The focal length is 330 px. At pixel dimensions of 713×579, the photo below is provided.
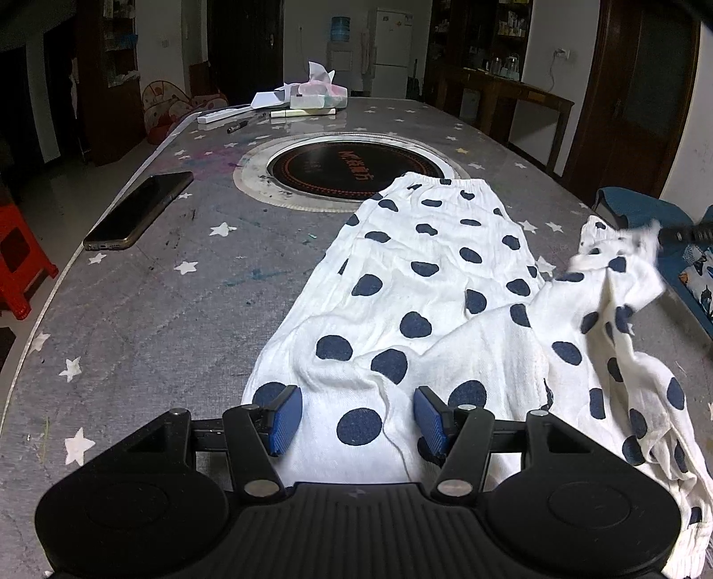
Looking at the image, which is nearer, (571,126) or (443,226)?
(443,226)

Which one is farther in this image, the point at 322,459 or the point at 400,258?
the point at 400,258

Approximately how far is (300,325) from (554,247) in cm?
27.5

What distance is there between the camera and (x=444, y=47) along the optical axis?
10.793 feet

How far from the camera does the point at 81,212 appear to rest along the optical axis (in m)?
1.709

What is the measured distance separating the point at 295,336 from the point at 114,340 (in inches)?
5.46

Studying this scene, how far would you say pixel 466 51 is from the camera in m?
3.018

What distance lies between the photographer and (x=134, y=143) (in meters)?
2.746

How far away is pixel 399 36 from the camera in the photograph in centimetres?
312.3

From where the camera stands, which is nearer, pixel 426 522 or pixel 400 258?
pixel 426 522

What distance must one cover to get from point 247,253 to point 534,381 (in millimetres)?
227

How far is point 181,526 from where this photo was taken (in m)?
0.044

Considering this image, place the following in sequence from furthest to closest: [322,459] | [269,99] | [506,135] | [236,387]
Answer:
[506,135], [269,99], [236,387], [322,459]

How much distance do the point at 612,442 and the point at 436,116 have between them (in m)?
0.809

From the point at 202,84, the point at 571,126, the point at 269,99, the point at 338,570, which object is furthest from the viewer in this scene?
the point at 202,84

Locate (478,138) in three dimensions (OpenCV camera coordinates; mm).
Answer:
(250, -366, 591)

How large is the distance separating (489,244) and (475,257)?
0.100 ft

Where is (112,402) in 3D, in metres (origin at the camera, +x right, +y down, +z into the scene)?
(-0.149, 0.054, 0.154)

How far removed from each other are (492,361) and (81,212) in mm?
2704

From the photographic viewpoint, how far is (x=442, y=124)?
2.139 ft

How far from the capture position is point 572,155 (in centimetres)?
188.5

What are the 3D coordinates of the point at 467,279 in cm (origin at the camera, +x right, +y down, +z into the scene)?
(8.1, -2.5, 23.6)

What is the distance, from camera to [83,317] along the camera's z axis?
19.8 centimetres
